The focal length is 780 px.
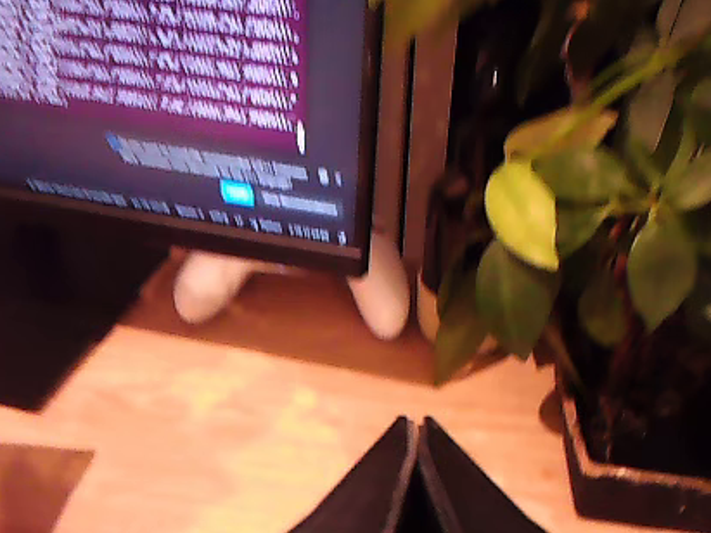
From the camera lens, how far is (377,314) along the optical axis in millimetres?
522

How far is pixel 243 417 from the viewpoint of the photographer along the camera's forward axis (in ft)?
1.536

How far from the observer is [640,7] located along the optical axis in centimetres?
39.6

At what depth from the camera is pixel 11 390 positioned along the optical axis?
479 millimetres

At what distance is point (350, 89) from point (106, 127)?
12.9 centimetres

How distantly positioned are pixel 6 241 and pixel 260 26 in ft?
1.148

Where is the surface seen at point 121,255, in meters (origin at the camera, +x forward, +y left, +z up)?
(0.594, 0.172, 0.008)

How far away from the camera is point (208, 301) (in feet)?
1.738

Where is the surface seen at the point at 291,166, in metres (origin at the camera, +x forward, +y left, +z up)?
(0.376, 0.030, 0.047)

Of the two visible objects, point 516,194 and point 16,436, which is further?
point 16,436

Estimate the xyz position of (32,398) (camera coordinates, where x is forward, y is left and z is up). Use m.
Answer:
(0.473, 0.188, -0.077)

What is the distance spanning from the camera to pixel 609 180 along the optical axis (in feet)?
1.033

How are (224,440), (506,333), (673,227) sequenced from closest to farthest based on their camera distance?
1. (673,227)
2. (506,333)
3. (224,440)

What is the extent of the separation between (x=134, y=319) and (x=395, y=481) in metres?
0.465

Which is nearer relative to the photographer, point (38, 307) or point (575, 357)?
point (575, 357)

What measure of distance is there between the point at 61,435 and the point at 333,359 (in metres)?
0.165

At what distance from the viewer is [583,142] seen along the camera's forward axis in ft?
1.072

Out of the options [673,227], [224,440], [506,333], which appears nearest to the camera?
[673,227]

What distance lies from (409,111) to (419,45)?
4.3cm

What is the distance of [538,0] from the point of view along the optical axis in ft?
1.396

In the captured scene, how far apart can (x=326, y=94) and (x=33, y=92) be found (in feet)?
0.494

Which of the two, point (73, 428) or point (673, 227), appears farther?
point (73, 428)

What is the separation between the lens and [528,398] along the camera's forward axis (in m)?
0.485
